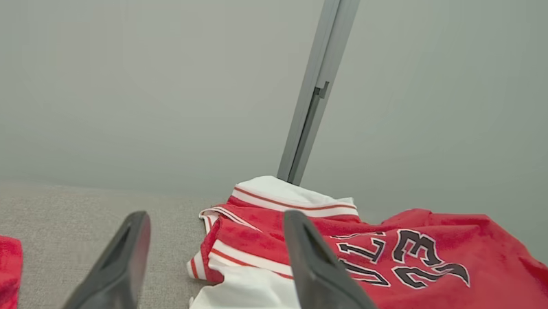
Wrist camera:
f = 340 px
- Quick one: depth of the jersey located at (x=430, y=305)?
- The jersey located at (x=430, y=305) sits about 31.0 cm away.
- What's the distance from my viewpoint to the surface at (x=261, y=226)?
- Roughly 38.1 cm from the viewpoint.
- What's the camera's distance to the surface at (x=483, y=117)?
- The depth is 82.7 cm.
- Tell me the distance between the jersey located at (x=430, y=305) and the surface at (x=261, y=226).
- Roughly 17.3 cm.
- The surface at (x=126, y=79) or the surface at (x=499, y=271), which one's closer?
- Pretty sure it's the surface at (x=499, y=271).
- How far off is the surface at (x=431, y=29) from whoever took this picture?
- Depth: 71.4 cm.
- Find the distance between the surface at (x=499, y=271) and the surface at (x=361, y=78).
- I get 42.7 cm.
